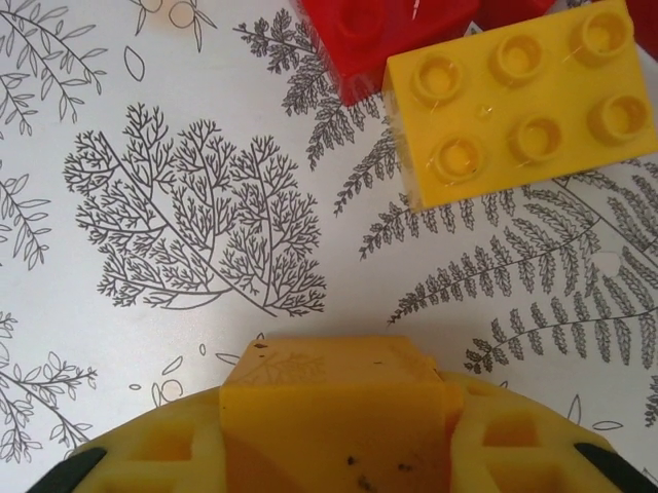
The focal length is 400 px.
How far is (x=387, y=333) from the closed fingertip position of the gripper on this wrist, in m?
0.02

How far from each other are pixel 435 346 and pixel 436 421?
0.03 meters

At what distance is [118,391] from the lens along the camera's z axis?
10.4 centimetres

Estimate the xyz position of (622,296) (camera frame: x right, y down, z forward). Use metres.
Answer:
(0.071, 0.012, 0.097)

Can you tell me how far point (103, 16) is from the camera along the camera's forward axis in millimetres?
103

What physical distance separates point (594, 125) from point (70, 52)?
0.411 feet

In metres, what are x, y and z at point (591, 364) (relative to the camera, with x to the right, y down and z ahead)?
(0.064, 0.029, 0.098)

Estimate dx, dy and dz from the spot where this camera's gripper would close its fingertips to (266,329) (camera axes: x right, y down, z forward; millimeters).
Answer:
(-18, -14, 9)

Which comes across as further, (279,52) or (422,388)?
(279,52)

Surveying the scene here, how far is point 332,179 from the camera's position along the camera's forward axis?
10.0 centimetres

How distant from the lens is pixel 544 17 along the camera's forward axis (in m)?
0.08

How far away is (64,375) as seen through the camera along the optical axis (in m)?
0.10

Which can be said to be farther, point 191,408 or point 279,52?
point 279,52

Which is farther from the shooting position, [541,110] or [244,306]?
[244,306]

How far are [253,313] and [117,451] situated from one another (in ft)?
0.15

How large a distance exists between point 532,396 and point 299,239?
2.75 inches

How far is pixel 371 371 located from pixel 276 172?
0.06m

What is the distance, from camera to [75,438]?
0.10 metres

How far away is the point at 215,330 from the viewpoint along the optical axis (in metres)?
0.10

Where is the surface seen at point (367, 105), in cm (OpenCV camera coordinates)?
(0.9, -3.5, 10.0)

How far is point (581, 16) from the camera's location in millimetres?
78

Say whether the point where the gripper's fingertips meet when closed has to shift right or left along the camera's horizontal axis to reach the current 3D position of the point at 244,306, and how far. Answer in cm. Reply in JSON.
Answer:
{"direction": "left", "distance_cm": 2.4}

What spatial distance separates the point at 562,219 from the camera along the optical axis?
9.8cm

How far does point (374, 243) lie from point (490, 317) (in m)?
0.03
